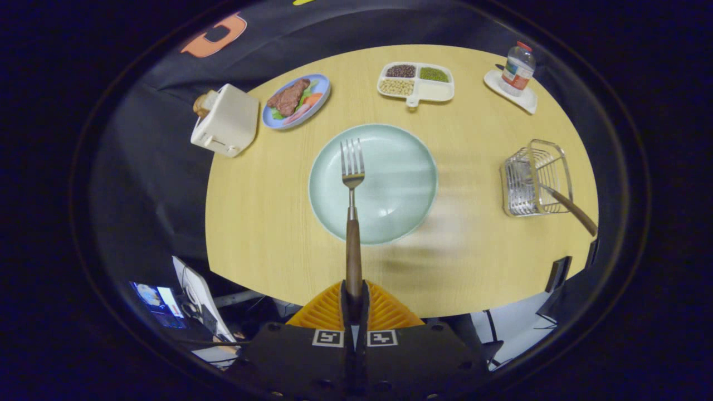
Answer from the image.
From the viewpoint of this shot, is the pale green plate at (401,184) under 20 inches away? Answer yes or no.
yes

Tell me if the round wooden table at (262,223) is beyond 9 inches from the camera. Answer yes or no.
yes

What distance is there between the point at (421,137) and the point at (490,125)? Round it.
6 inches

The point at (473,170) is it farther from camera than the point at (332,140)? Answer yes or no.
no

